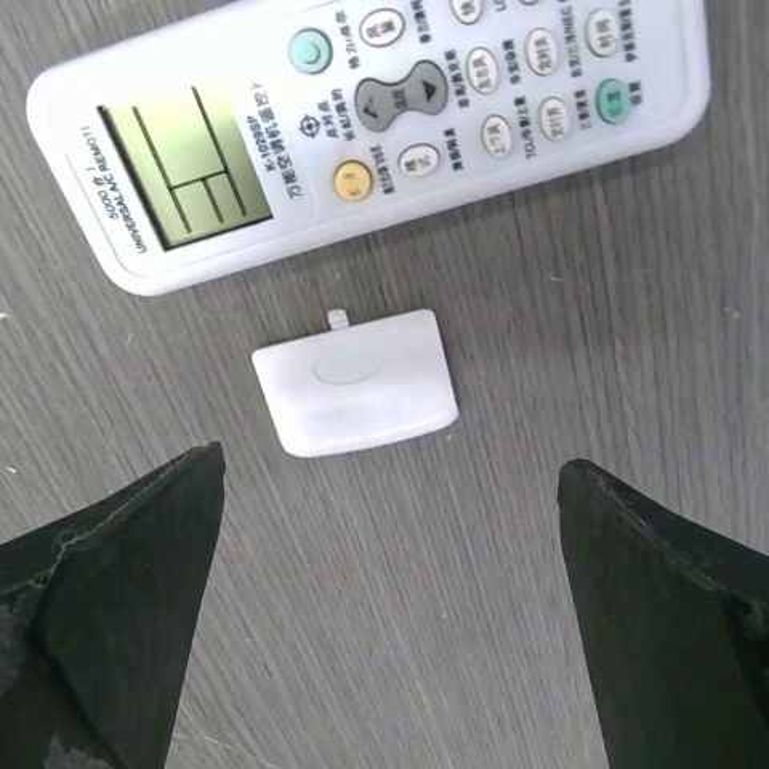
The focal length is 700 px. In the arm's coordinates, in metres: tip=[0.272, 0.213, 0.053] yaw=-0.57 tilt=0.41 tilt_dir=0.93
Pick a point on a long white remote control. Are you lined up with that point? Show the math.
Long white remote control: at (285, 124)
Where the gripper would land: (385, 387)
Error right in the image ≈ -0.019 m
Error up in the image ≈ 0.067 m
Image right, in the arm's axes = (cos(yaw), sin(yaw)) = (cos(-0.57), sin(-0.57)) = (0.842, -0.540)
Image up, in the arm's axes = (-sin(yaw), cos(yaw)) = (0.540, 0.842)
Move = error right × image right + error up × image up = -0.019 × (0.842, -0.540) + 0.067 × (0.540, 0.842) = (0.020, 0.067) m
Goal = tip + move = (0.272, 0.213) + (0.020, 0.067) = (0.292, 0.280) m
Distance to move = √(0.020² + 0.067²) = 0.070 m
Lined up (within 0.02 m)? 0.070 ≥ 0.02, so no
